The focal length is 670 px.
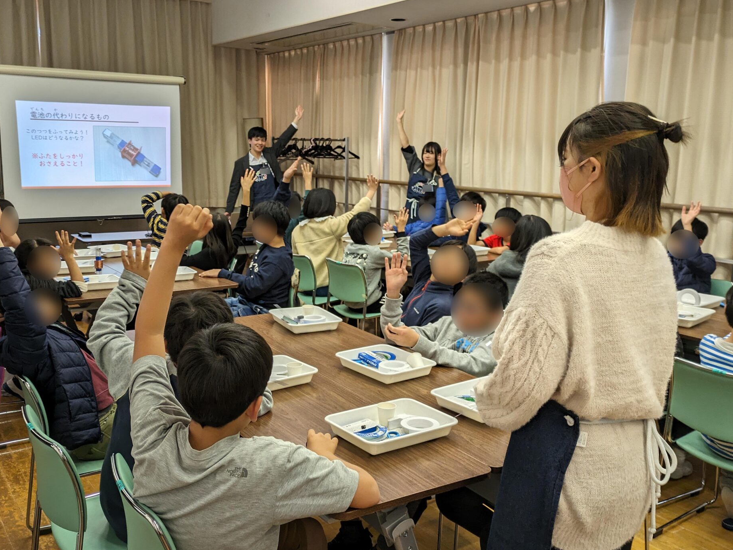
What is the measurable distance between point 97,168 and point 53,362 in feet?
19.5

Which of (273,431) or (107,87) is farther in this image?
(107,87)

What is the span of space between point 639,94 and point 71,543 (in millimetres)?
4593

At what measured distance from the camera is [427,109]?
21.9ft

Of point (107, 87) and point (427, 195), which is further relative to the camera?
point (107, 87)

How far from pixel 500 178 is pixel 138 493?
201 inches

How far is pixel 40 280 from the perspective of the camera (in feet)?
8.74

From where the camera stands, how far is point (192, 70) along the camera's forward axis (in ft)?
28.0

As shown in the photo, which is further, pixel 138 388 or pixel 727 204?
pixel 727 204

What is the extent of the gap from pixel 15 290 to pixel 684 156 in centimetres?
430

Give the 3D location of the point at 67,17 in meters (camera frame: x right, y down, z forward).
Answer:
(-3.45, -2.97, 7.65)

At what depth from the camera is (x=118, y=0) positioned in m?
7.92

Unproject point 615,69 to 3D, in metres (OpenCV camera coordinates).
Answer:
(1.92, -1.58, 5.10)

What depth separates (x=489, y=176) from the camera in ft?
20.2

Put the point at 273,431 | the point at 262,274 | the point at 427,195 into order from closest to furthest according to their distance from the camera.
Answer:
the point at 273,431, the point at 262,274, the point at 427,195

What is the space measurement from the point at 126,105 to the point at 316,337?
20.1 feet

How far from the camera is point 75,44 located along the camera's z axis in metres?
7.76

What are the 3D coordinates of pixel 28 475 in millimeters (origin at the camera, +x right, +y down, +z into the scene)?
(-1562, 923, 3190)

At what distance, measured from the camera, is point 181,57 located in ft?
27.7

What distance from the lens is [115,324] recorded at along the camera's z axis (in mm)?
1917

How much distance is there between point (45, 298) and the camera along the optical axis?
2428 mm

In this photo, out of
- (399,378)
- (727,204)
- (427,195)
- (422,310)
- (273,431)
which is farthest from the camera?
(427,195)

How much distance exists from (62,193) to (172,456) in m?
7.01
